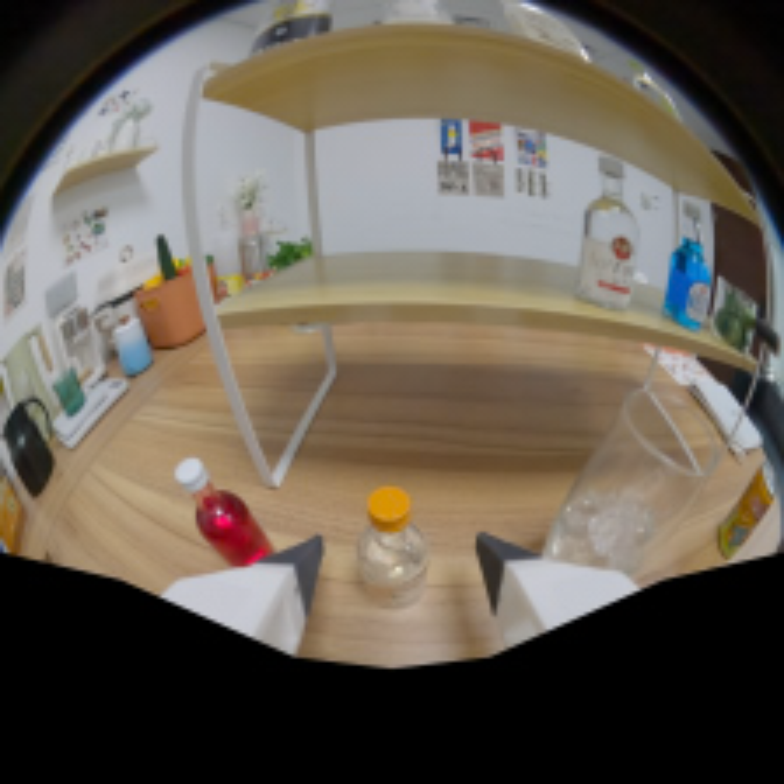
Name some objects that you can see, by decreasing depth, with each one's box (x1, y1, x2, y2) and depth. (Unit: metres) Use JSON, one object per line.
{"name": "green potted plant", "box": [270, 238, 312, 273], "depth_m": 1.202}
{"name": "yellow package", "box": [217, 273, 245, 298], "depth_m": 0.579}
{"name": "terracotta plant pot", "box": [133, 273, 206, 346], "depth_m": 0.495}
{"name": "red bottle with white cap", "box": [175, 458, 273, 567], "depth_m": 0.145}
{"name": "clear bottle with orange cap", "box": [357, 486, 430, 606], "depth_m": 0.126}
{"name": "clear glass liquor bottle", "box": [578, 158, 640, 312], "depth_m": 0.118}

